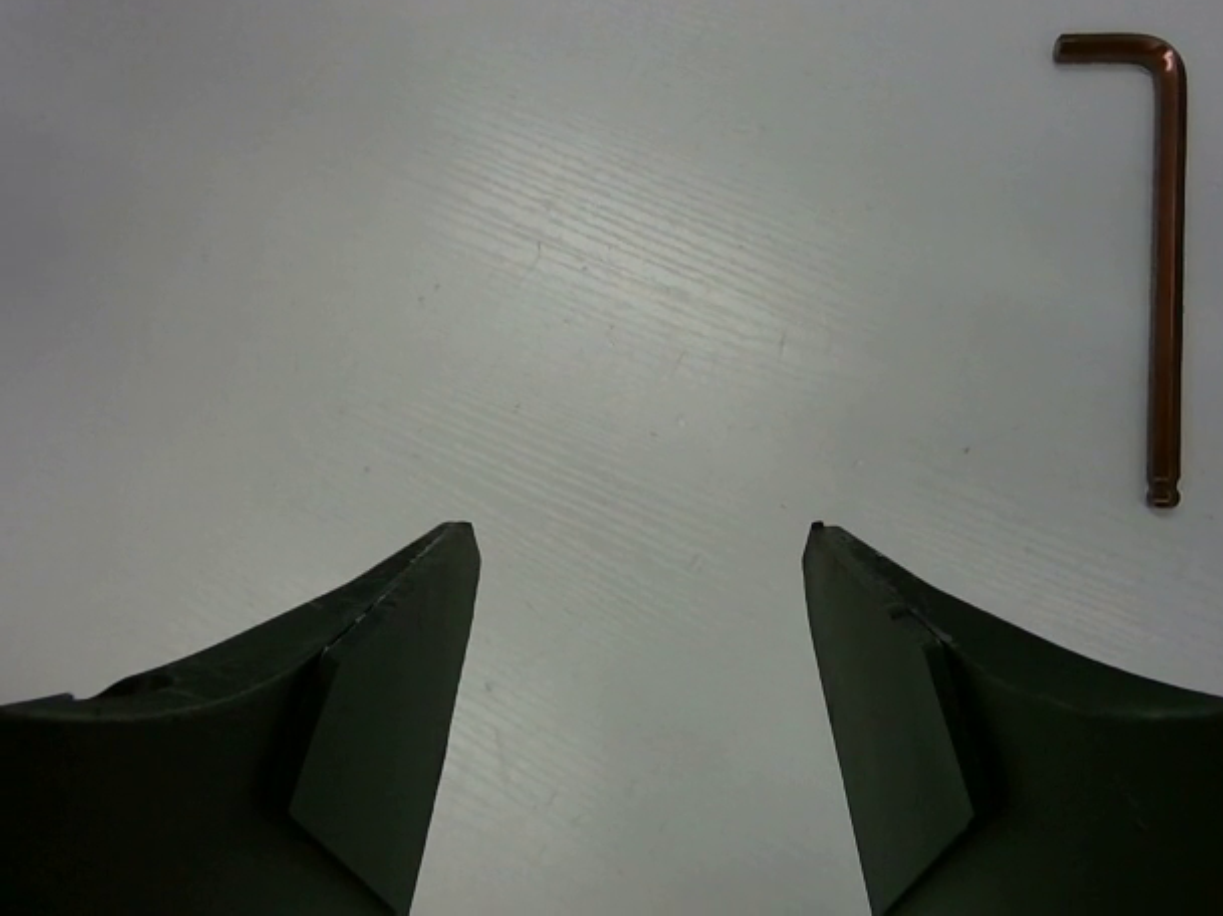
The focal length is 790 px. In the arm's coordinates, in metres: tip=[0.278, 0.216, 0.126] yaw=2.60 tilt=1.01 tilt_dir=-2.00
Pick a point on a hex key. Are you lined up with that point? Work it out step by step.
Hex key: pixel (1165, 254)
Where the gripper would land if lowered vertically: (704, 543)
Gap right in the picture ≈ 0.151 m
Gap up in the picture ≈ 0.091 m
Picture right, in the arm's axes = (cos(yaw), sin(yaw)) = (cos(2.60), sin(2.60)) = (-0.857, 0.516)
Picture up, in the arm's axes = (-sin(yaw), cos(yaw)) = (-0.516, -0.857)
Move = gap right * picture right + gap up * picture up = 0.151 * (-0.857, 0.516) + 0.091 * (-0.516, -0.857) = (-0.176, 0.000) m
New position = tip + move = (0.278, 0.216) + (-0.176, 0.000) = (0.102, 0.216) m
Distance to move = sqrt((-0.176)^2 + 0.000^2) = 0.176 m
Lined up (within 0.02 m)? 0.176 >= 0.02, so no
